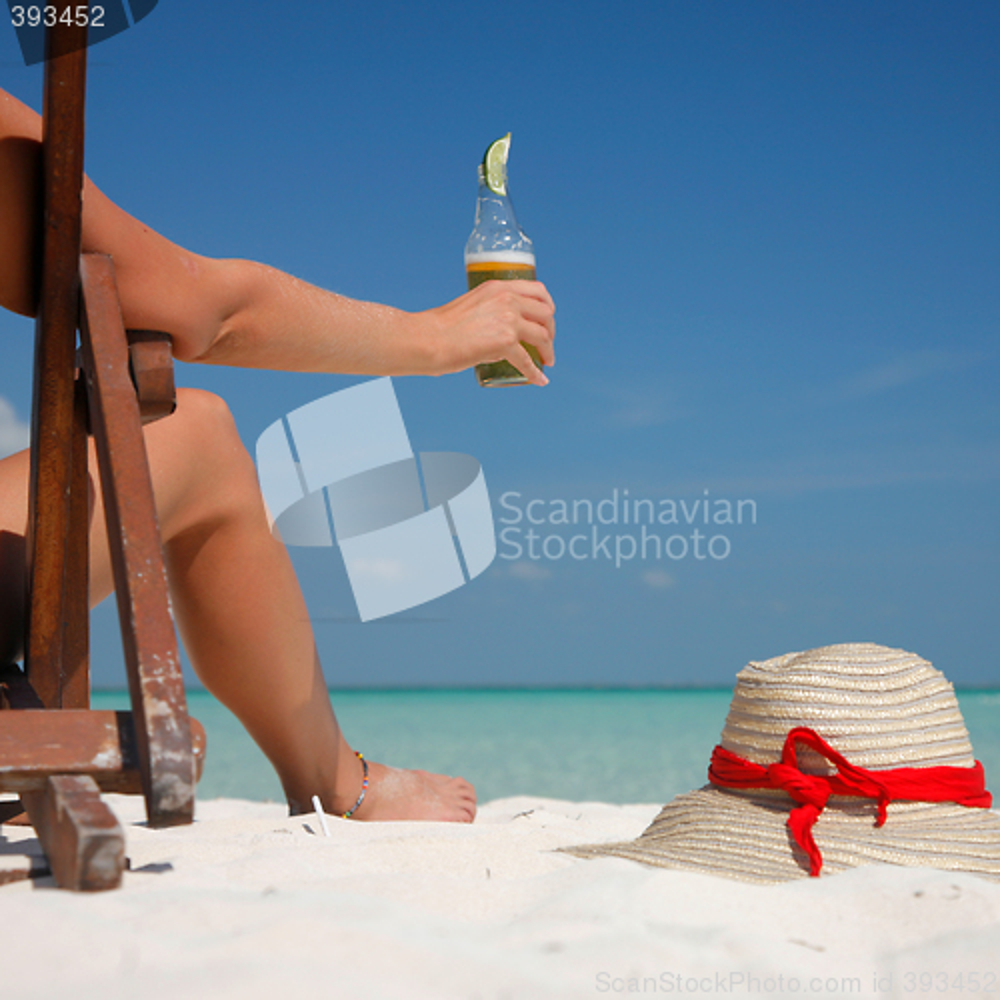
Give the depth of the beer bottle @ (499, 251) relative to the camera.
Approximately 136 centimetres.
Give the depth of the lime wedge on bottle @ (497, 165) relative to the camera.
Approximately 139 centimetres.
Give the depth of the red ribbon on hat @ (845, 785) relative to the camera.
Approximately 100 centimetres.
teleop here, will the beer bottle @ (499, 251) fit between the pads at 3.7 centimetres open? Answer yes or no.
no
